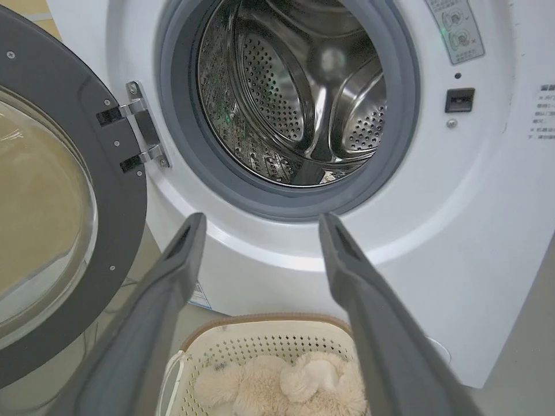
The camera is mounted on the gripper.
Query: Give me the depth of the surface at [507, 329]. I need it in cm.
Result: Its depth is about 37.0 cm.
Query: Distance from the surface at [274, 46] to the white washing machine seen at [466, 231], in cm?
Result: Around 57.2 cm, point to point.
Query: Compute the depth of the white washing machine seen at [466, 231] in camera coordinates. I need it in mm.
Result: The depth is 318 mm.
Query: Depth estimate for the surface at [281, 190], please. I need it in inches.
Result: The camera is 18.2 in from the surface at [281, 190].
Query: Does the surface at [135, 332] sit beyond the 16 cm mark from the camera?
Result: no
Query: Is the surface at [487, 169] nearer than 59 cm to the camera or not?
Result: yes
